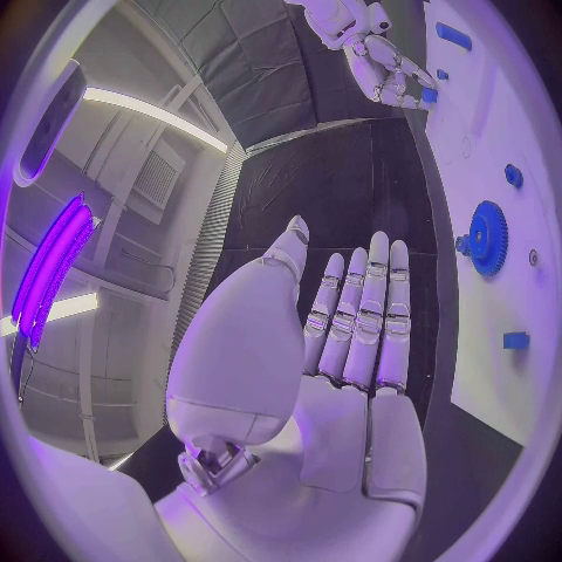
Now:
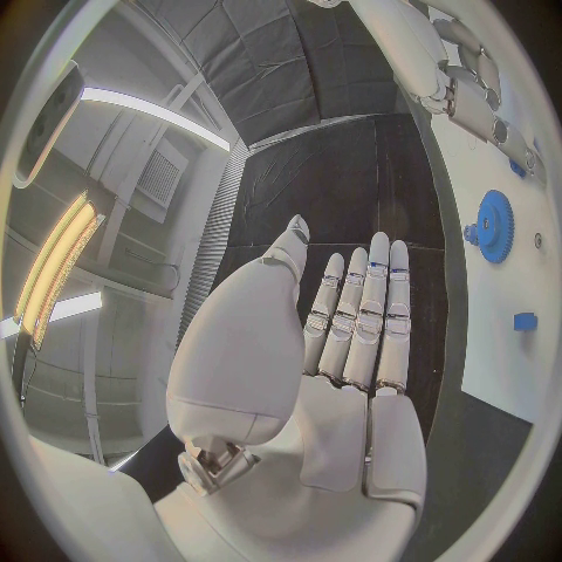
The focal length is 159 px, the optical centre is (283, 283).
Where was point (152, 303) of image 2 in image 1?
[148, 305]
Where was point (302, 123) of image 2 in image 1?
[299, 126]
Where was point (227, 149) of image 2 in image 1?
[225, 151]
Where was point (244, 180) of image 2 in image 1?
[240, 183]
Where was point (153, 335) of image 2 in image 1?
[149, 337]
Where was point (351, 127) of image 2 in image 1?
[348, 131]
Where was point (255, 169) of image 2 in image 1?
[252, 171]
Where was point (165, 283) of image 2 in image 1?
[161, 285]
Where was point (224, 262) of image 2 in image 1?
[219, 265]
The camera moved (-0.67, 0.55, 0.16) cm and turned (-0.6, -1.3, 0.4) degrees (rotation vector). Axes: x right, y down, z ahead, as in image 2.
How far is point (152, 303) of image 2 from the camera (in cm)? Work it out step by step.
Match in image 1: (148, 305)
Lens distortion: too large to triangulate
Estimated depth ≈ 140.2 cm
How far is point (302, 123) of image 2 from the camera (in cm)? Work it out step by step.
Match in image 1: (299, 126)
Lens distortion: small
Without the rotation = (299, 126) rotated by (0.6, 1.3, -0.4) degrees = (302, 122)
Shift in y = 122 − 123 = -1 px, too small to triangulate
Estimated depth ≈ 111.0 cm
